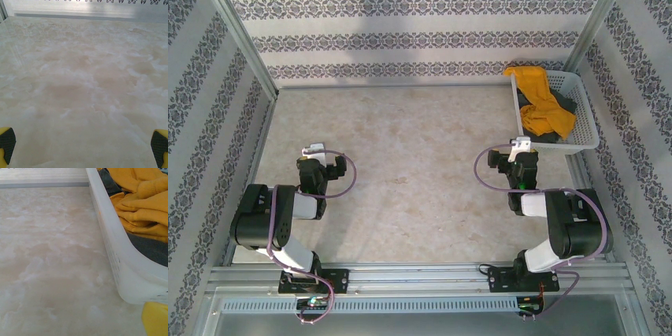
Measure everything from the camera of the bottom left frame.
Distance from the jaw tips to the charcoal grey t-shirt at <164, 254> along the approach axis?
5.7 centimetres
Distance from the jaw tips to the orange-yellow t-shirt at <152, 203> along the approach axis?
8.5 centimetres
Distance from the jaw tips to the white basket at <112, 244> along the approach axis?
3.7 centimetres
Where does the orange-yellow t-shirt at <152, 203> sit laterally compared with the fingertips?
right by 8.4 centimetres
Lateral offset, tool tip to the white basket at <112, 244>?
right by 3.5 centimetres
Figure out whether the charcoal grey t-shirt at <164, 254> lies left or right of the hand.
right
